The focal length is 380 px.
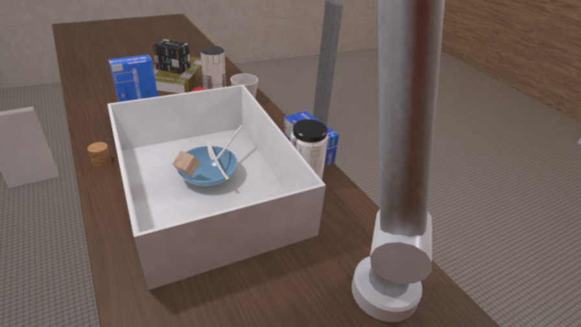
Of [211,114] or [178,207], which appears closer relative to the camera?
[178,207]

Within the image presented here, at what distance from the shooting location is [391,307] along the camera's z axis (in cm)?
55.2

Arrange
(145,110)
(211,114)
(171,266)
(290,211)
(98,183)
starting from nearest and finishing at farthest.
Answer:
(171,266), (290,211), (98,183), (145,110), (211,114)

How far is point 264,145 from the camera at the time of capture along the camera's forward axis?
33.45 inches

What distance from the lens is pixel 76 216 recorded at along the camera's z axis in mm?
1943

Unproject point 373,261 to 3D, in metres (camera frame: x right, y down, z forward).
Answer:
(0.112, 0.132, 0.516)

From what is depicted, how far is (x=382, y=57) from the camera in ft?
1.259

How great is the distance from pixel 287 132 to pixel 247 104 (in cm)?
11.6

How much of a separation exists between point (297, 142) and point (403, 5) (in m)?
0.421

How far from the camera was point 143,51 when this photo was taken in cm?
135.1

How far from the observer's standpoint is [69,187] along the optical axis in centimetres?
211.0

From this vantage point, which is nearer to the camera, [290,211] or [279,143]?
[290,211]

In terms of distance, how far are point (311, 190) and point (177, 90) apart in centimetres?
66.0

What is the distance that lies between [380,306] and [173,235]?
12.47 inches

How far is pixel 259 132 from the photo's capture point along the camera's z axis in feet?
2.841

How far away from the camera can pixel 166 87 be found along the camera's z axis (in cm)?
110.9

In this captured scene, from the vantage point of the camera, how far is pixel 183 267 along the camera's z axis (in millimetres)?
595

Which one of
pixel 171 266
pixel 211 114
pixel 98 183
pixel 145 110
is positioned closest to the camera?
pixel 171 266

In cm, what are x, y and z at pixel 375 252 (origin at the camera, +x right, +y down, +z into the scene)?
(11.3, 11.8, 50.5)

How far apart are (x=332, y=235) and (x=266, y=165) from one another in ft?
0.787

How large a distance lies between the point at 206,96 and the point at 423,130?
0.595m

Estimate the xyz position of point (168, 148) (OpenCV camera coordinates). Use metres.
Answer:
(-0.283, -0.034, 0.885)
